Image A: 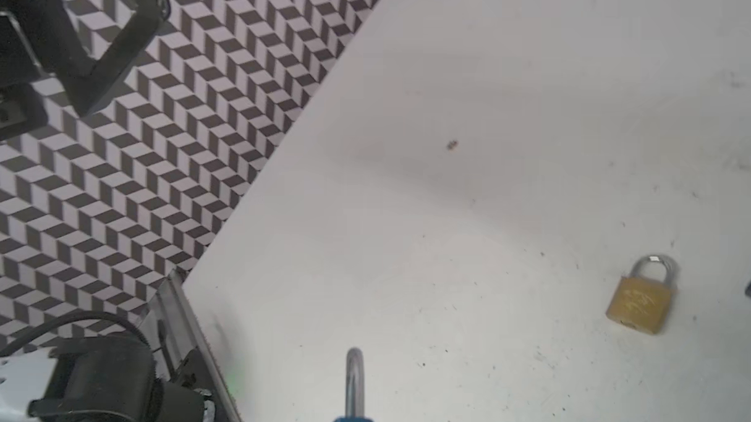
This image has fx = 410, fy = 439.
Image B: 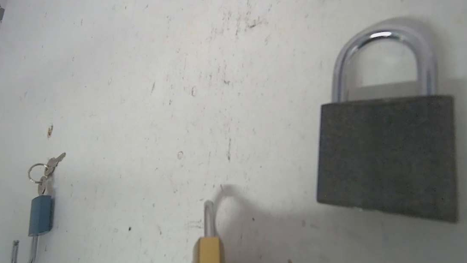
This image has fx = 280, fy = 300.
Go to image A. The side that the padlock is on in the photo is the right.
